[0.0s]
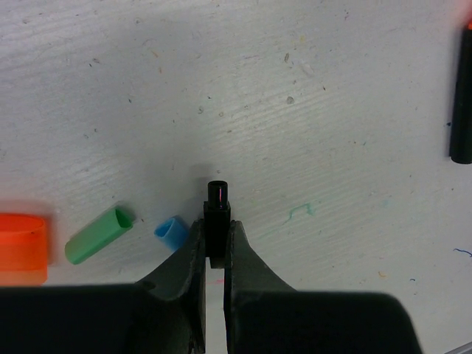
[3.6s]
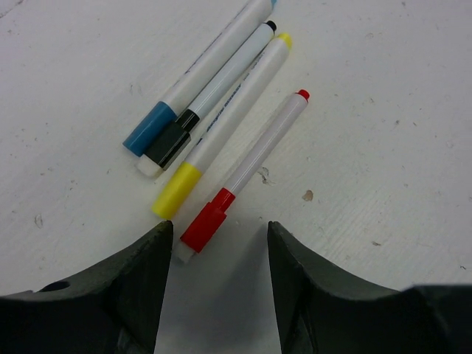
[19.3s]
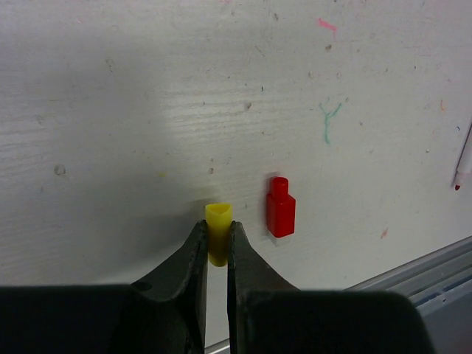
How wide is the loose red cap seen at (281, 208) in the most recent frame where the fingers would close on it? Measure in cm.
1.6 centimeters.
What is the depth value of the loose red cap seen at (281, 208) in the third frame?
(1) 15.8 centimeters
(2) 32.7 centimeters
(1)
